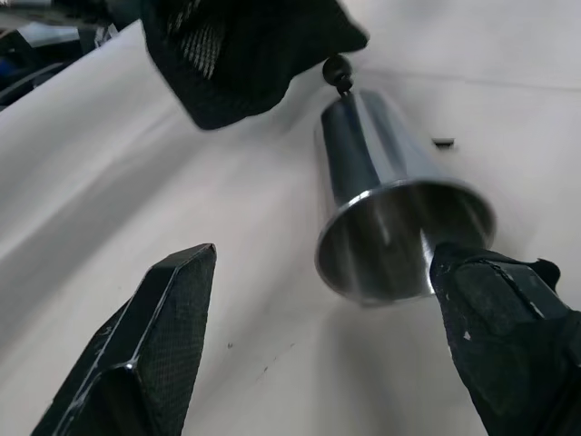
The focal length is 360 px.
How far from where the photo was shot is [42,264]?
9.43 inches

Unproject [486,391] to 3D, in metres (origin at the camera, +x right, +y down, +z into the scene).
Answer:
(0.039, 0.034, 0.070)

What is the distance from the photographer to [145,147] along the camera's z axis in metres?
0.295

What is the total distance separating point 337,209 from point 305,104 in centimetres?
15.8

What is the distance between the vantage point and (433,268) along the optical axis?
0.310 ft

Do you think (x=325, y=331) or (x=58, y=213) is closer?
(x=325, y=331)

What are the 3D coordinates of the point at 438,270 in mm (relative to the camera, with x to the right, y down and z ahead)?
(38, 13, 90)

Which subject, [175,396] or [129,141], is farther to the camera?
[129,141]

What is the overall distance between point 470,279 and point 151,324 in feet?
0.213

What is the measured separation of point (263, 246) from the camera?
181 mm

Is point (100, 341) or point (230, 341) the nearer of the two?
point (100, 341)

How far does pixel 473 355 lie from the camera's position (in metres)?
0.074

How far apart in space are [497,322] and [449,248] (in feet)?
0.092

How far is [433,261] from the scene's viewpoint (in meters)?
0.096

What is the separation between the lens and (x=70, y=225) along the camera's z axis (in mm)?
259

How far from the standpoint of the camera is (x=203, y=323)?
0.292 ft

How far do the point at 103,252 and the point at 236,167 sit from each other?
101mm

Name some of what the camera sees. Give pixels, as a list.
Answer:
- metal cup (391, 201)
- small cord bead (338, 71)
